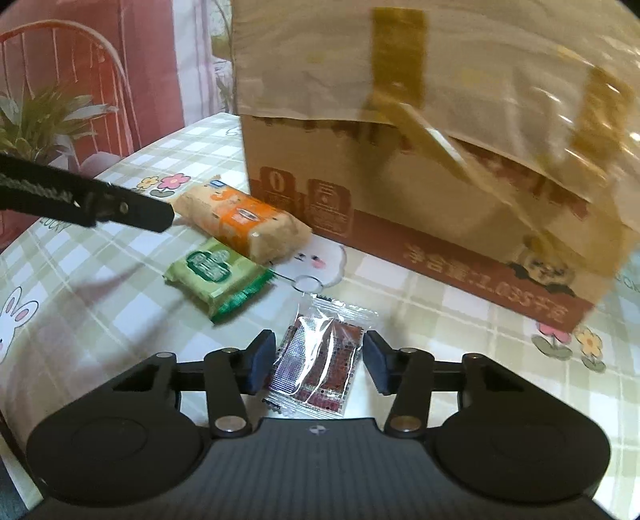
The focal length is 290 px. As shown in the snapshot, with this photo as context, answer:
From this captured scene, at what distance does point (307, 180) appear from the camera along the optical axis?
0.657 feet

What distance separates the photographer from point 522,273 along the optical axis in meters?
0.153

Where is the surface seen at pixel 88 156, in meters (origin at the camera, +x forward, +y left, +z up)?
(0.361, 0.377, 0.179)

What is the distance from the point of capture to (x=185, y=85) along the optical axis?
1.511ft

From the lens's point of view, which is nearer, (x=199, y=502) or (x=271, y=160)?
(x=199, y=502)

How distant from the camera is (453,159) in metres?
0.137

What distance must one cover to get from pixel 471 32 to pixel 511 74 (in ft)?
0.086

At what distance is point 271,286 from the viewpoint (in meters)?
0.197

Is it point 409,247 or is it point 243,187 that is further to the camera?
point 243,187

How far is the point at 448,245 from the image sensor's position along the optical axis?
17.3cm

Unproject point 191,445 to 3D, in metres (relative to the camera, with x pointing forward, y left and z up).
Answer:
(0.047, 0.025, -0.035)

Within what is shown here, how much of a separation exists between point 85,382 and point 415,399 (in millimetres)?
190

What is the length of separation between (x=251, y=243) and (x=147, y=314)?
3.48 inches

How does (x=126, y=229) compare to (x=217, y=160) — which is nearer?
(x=126, y=229)

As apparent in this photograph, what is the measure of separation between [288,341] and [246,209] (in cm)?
10.9

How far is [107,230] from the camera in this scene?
0.249 metres

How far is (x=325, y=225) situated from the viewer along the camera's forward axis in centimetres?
21.9
